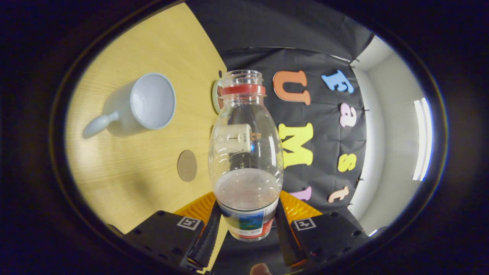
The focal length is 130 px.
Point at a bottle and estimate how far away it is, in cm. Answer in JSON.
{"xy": [245, 150], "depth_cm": 8.2}
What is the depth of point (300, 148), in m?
0.875
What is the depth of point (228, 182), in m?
0.087
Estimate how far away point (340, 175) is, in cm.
92.3
